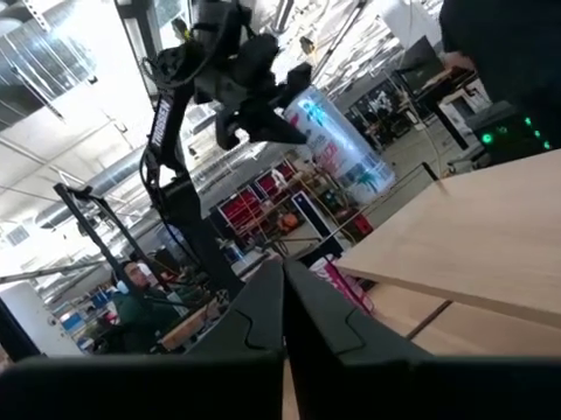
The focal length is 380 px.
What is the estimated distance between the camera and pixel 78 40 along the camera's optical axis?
7.184ft

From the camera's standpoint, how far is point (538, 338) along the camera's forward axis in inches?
15.57

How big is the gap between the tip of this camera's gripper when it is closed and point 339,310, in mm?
38

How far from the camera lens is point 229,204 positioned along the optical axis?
14.514 ft

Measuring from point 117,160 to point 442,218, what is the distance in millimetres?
4509

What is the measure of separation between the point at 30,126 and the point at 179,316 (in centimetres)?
220.7

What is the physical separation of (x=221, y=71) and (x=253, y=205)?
3.946 meters

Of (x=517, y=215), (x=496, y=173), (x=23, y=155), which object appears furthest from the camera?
(x=23, y=155)

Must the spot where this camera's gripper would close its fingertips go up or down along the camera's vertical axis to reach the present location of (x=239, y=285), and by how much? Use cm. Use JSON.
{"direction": "down", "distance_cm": 13.1}

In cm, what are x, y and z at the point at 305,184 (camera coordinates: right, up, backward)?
(29.2, 30.4, -466.2)

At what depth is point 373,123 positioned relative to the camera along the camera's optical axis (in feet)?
15.977

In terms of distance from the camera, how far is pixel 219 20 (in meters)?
0.489

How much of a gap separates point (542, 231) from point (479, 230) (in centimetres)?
6.6

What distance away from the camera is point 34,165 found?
3614mm

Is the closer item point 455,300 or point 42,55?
point 455,300

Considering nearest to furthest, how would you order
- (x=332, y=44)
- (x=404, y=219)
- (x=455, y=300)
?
(x=455, y=300)
(x=404, y=219)
(x=332, y=44)

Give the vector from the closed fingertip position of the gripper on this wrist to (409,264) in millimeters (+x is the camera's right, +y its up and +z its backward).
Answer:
(116, -31, -249)

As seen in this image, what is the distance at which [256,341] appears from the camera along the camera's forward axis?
0.061 m

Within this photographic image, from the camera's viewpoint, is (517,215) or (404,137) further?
(404,137)

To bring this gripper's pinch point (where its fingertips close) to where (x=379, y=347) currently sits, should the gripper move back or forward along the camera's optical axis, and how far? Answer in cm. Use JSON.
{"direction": "back", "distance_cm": 4.9}

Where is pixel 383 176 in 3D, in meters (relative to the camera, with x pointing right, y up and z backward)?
(0.125, 0.041, -0.479)

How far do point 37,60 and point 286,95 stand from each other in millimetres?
2237

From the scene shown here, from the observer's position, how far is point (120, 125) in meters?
3.860

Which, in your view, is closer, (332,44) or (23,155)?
(23,155)

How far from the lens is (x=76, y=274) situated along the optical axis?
4420 mm

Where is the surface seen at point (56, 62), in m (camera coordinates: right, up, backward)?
(-1.347, 0.891, -2.175)

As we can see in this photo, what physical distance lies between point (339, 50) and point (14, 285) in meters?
4.727
